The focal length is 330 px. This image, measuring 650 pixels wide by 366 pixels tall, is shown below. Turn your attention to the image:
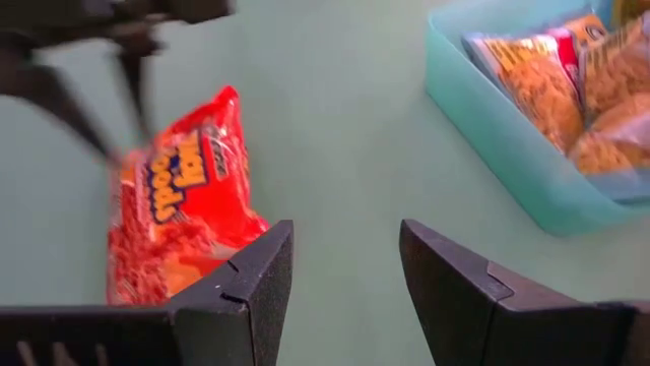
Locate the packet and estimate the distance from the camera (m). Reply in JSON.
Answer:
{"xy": [178, 208], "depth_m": 0.205}

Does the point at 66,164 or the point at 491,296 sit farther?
the point at 66,164

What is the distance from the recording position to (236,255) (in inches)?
3.17

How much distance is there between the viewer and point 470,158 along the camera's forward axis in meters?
0.260

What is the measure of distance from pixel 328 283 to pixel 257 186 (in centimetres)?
9.5

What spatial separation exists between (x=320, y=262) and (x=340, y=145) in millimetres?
99

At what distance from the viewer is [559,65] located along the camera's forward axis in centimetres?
24.1

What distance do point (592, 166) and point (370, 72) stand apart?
0.193m

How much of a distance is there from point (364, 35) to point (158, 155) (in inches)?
9.18

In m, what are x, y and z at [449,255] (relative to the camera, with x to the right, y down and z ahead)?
(0.030, 0.017, 0.078)

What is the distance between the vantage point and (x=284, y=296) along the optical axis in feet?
0.301

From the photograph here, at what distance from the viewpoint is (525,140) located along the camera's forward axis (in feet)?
0.660

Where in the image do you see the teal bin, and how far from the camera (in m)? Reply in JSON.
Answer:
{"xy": [518, 142], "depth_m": 0.208}

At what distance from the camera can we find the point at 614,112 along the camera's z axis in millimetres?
189

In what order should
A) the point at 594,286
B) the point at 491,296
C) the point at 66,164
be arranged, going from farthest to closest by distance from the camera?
1. the point at 66,164
2. the point at 594,286
3. the point at 491,296

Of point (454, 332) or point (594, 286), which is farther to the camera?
point (594, 286)

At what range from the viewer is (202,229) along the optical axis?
0.649ft

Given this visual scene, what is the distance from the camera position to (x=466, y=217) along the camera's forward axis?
23.7cm

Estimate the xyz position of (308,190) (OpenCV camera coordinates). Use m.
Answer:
(-0.012, 0.005, 0.259)
